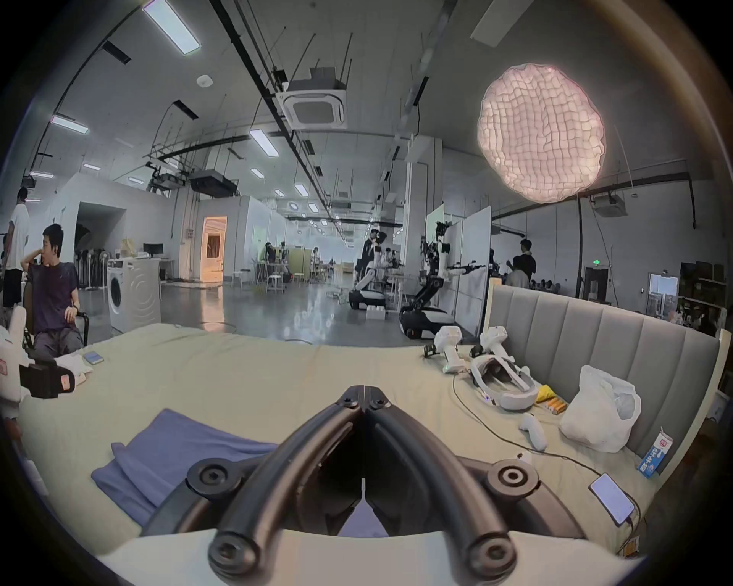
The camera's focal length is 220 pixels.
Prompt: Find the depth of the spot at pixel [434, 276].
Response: From the lens, the spot at pixel [434, 276] is about 105.0 in away.

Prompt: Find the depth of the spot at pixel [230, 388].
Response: From the lens, the spot at pixel [230, 388] is about 21.0 in away.

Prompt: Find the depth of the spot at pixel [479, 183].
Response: From the lens, the spot at pixel [479, 183] is about 243.6 in away.

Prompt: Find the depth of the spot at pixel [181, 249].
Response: From the lens, the spot at pixel [181, 249] is about 205.3 in away.

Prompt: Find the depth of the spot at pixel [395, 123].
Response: From the lens, the spot at pixel [395, 123] is about 181.8 in away.

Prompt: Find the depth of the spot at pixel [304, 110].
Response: From the lens, the spot at pixel [304, 110] is about 96.2 in away.

